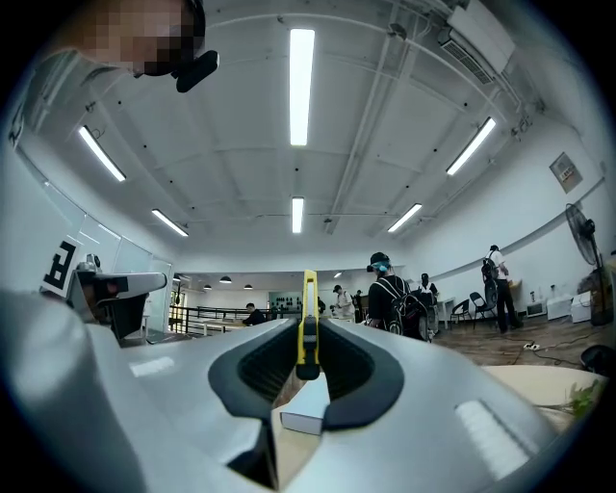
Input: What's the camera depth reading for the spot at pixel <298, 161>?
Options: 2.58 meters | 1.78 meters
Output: 2.58 meters
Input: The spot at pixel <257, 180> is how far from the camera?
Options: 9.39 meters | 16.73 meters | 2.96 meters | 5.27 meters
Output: 2.96 meters
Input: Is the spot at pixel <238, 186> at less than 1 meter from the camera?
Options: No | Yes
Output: No
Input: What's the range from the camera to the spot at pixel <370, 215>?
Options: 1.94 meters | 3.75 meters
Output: 3.75 meters
